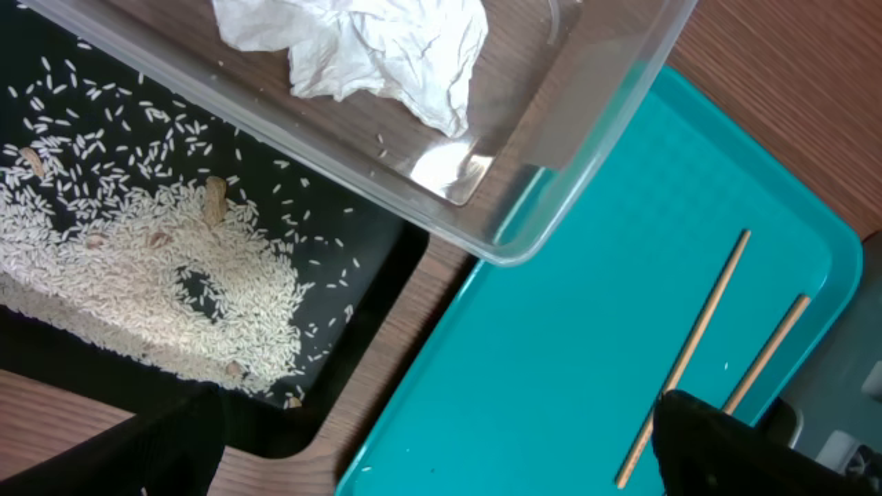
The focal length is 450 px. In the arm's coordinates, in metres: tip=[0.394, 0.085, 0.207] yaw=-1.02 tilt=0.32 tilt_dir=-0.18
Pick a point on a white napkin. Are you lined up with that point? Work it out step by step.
White napkin: at (387, 47)
Going straight down, the gripper lands at: (371, 232)
Gap right in the image ≈ 0.011 m
Gap up in the image ≈ 0.113 m
Image right, in the arm's axes = (cos(yaw), sin(yaw)) = (cos(-1.02), sin(-1.02)) = (0.523, -0.852)
Image up, in the arm's axes = (-sin(yaw), cos(yaw)) = (0.852, 0.523)
Move = gap right × image right + gap up × image up = 0.011 × (0.523, -0.852) + 0.113 × (0.852, 0.523) = (0.102, 0.050) m
Goal = tip + move = (0.394, 0.085) + (0.102, 0.050) = (0.496, 0.135) m
Length of the move = √(0.102² + 0.050²) = 0.114 m
Lined up (within 0.02 m)? 0.114 ≥ 0.02, so no
